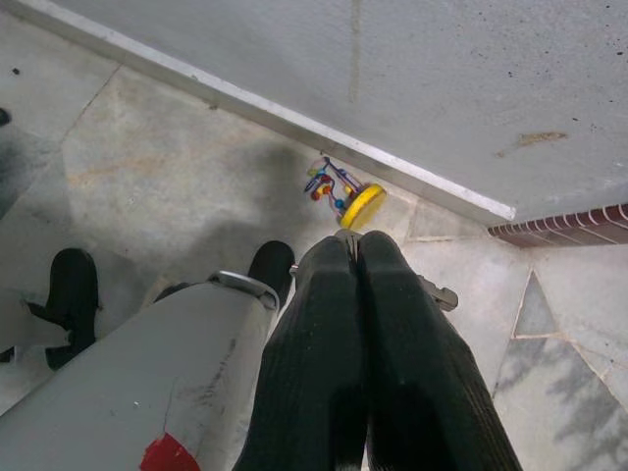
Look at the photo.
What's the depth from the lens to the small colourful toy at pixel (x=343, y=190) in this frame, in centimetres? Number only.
64.7
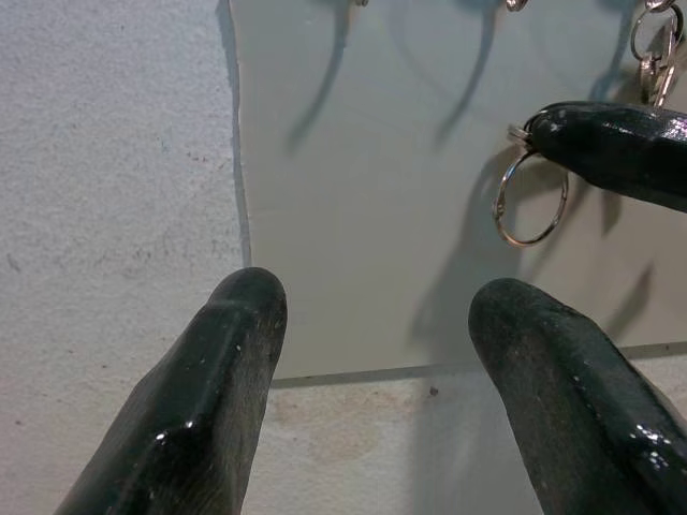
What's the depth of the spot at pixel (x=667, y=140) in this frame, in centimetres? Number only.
15.2
